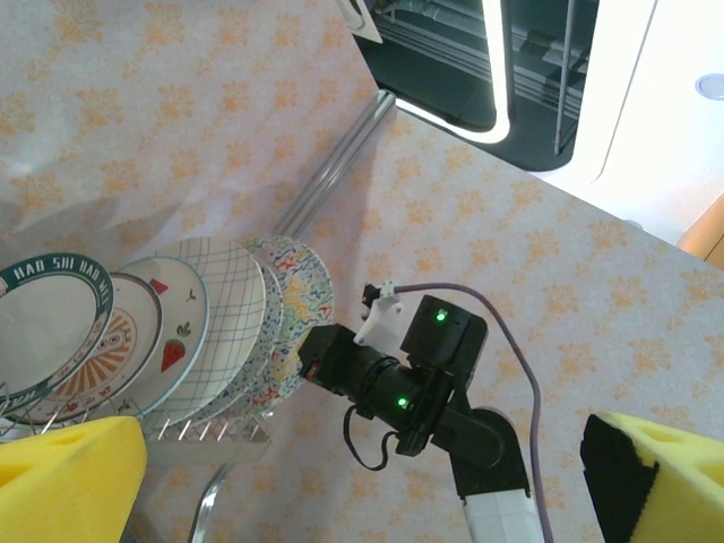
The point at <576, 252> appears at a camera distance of 70.0 cm.
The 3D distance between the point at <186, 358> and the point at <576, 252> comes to 58.9 cm.
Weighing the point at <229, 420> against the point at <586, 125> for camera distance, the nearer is the point at <229, 420>.
